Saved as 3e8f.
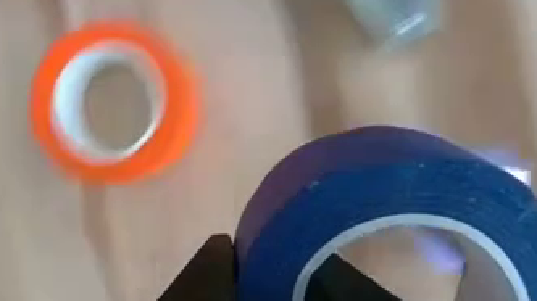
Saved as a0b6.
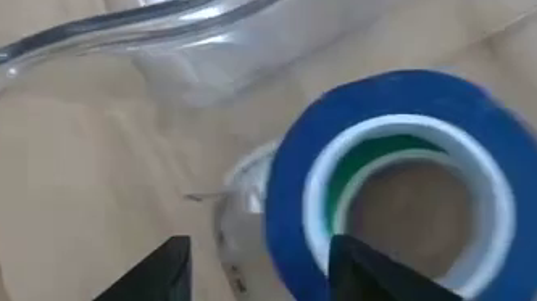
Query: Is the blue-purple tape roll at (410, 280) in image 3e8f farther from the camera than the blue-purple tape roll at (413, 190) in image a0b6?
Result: yep
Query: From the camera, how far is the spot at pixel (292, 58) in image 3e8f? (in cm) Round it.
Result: 21 cm
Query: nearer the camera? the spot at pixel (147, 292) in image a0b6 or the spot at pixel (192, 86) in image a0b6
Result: the spot at pixel (147, 292) in image a0b6
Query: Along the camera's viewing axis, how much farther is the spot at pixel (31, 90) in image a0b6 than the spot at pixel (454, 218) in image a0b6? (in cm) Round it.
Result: 3 cm
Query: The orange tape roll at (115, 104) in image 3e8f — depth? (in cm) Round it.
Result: 22 cm
